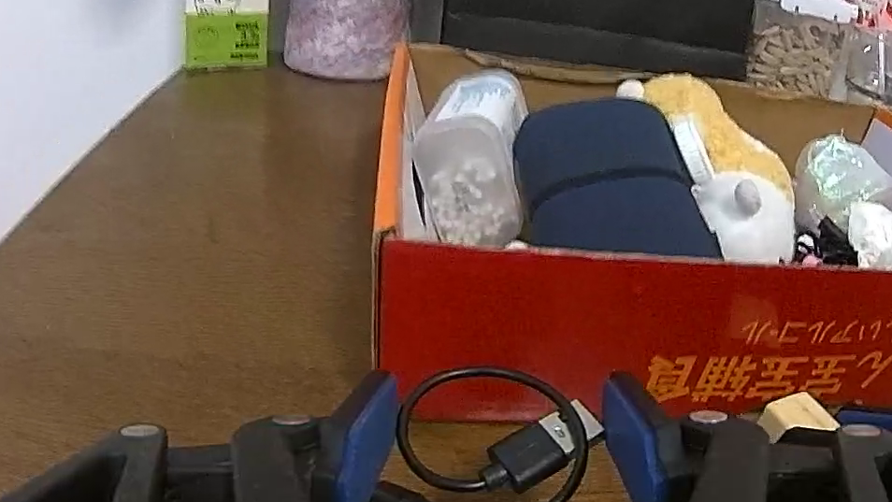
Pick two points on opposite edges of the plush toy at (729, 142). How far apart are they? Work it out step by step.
Real span ≈ 9.1 cm
Edge pixels: (650, 79), (792, 192)
Span in the image = sqrt((792 - 650)^2 + (192 - 79)^2) = 181 px
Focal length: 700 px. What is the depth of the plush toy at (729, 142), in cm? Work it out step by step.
Depth = focal length * real span / span in the image = 700 * 9.1 / 181 = 35.2 cm
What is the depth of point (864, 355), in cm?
23.2
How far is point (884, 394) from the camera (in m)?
0.25
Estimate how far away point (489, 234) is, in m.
0.32
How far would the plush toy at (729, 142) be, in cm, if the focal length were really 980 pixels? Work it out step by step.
Depth = focal length * real span / span in the image = 980 * 9.1 / 181 = 49.3 cm
